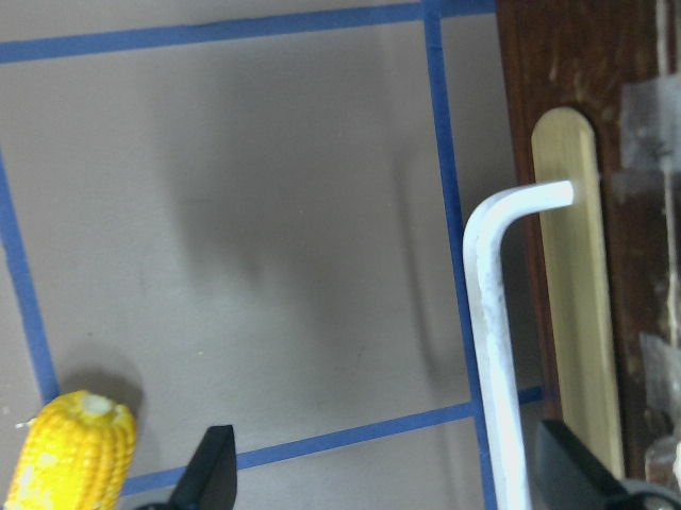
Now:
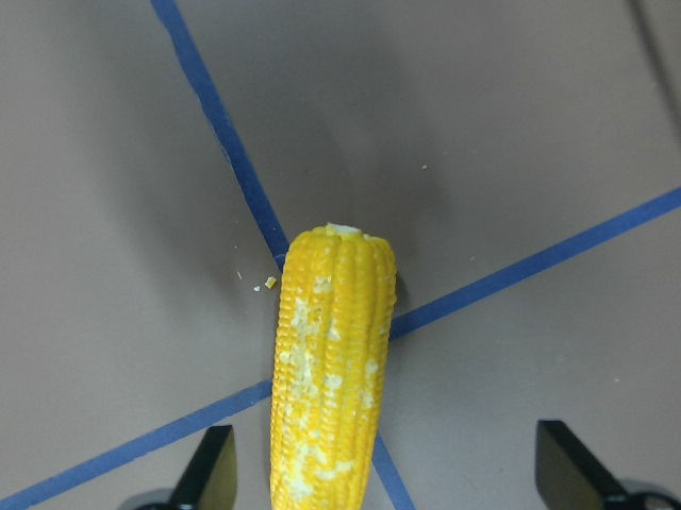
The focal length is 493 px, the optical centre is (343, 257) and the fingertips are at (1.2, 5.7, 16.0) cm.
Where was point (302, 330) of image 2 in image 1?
[23, 491]
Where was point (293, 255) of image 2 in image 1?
[39, 420]
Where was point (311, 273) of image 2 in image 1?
[42, 447]
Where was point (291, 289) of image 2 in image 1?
[26, 452]
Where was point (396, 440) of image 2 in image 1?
out of view
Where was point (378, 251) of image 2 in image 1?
[110, 437]
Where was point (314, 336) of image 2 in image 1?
[31, 500]
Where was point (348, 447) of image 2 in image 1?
out of view
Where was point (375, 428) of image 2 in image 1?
out of view
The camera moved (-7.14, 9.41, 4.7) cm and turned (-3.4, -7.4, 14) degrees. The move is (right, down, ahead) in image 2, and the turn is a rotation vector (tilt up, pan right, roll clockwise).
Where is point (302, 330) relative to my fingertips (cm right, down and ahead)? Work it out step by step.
In image 1: (23, 491)
Lens distortion: small
With the camera's turn undone = (23, 491) rotated by (3.4, 7.4, -14) degrees = (169, 499)
Disparity in y = 499 − 330 = 169 px
Pixels from centre = 499 − 257 = 242 px
Depth = (focal length × move down − pixels from centre × move ahead) ÷ disparity = (493 × 9.41 − 242 × 4.7) ÷ 169 = (4639.13 − 1137.4) ÷ 169 = 3501.73 ÷ 169 = 20.7 cm
Right of the camera = (x − centre x) × depth ÷ focal length = (302 − 343) × 20.7 ÷ 493 = -1.7 cm
Down from the camera = (y − centre y) × depth ÷ focal length = (330 − 257) × 20.7 ÷ 493 = 3.1 cm
Offset = (right, down, depth) − fingertips = (-1.7, 3.1, 20.7) − (1.2, 5.7, 16.0) = (-2.9, -2.6, 4.7) cm
Between the fingers? no
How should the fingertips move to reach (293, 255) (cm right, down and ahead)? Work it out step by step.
In image 1: (39, 420)
Lens distortion: small
With the camera's turn undone = (39, 420) rotated by (3.4, 7.4, -14) degrees = (165, 435)
Disparity in y = 435 − 255 = 180 px
Pixels from centre = 435 − 257 = 178 px
Depth = (focal length × move down − pixels from centre × move ahead) ÷ disparity = (493 × 9.41 − 178 × 4.7) ÷ 180 = (4639.13 − 836.6) ÷ 180 = 3802.53 ÷ 180 = 21.1 cm
Right of the camera = (x − centre x) × depth ÷ focal length = (293 − 343) × 21.1 ÷ 493 = -2.1 cm
Down from the camera = (y − centre y) × depth ÷ focal length = (255 − 257) × 21.1 ÷ 493 = -0.1 cm
Offset = (right, down, depth) − fingertips = (-2.1, -0.1, 21.1) − (1.2, 5.7, 16.0) = (-3.3, -5.8, 5.1) cm
Between the fingers? no
